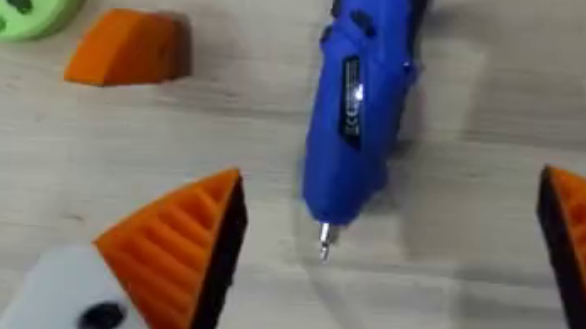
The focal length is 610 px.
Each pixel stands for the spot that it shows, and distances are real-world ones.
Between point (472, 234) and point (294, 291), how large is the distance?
0.390 feet

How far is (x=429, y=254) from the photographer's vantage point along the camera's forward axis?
0.38m

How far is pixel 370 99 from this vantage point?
33.0cm

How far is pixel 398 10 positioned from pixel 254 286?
19.6 centimetres

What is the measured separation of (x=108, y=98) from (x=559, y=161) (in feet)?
0.92

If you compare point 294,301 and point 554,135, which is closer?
point 554,135

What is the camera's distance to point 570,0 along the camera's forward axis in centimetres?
33.9

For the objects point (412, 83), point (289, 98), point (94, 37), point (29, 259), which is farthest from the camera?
point (29, 259)

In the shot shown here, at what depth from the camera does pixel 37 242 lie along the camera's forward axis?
42.5cm

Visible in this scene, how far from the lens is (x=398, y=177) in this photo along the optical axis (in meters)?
0.38

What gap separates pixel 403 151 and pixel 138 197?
170mm

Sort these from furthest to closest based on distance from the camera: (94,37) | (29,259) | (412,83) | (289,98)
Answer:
(29,259) → (289,98) → (412,83) → (94,37)

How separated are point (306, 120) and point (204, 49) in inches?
2.97

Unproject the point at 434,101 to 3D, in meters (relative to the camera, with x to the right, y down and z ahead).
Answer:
(0.085, -0.038, 0.363)

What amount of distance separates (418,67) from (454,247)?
0.12 m

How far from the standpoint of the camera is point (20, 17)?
14.97 inches

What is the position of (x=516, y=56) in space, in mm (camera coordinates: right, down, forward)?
(132, -65, 350)

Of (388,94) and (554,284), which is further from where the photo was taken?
(554,284)

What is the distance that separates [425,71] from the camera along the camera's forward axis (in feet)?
1.19

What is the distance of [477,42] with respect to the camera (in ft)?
1.16

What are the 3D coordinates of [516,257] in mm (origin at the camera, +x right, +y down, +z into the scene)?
(139, 58, 369)

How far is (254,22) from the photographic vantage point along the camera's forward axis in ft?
1.23

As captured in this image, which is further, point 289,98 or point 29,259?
point 29,259
